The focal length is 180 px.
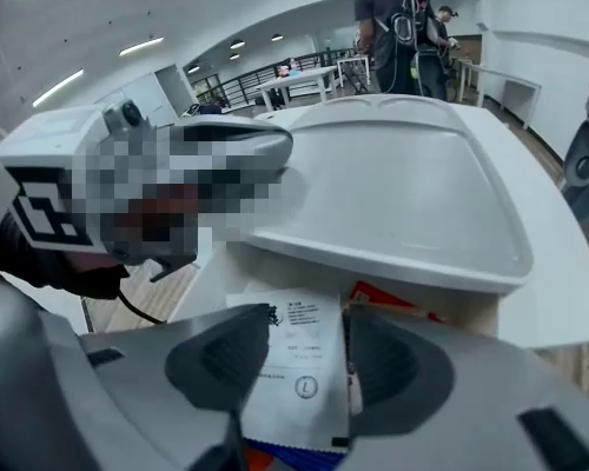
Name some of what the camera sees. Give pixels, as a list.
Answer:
- red packet (385, 300)
- white printed packet (303, 366)

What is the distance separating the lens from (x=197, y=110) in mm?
2031

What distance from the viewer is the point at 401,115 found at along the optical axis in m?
0.138

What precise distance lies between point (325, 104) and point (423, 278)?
26.3 cm

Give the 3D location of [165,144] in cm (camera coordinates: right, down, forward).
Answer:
(-8.7, -5.8, 9.6)

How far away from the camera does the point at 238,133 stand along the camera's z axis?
12.0 cm

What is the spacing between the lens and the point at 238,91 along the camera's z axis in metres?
4.235

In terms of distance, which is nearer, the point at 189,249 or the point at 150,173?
the point at 150,173

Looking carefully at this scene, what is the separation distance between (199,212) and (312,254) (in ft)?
0.265

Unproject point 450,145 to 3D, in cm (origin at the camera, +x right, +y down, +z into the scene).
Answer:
(11.7, -6.6, 9.4)

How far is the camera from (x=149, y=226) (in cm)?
9.6

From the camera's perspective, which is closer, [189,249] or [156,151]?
[156,151]

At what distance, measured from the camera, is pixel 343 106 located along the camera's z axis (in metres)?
0.191

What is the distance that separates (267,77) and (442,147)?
5.873 m

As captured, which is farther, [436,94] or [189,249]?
[436,94]

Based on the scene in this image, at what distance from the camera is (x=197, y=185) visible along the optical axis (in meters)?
0.097

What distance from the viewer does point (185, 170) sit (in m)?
0.089

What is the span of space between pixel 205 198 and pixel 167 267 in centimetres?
9.0
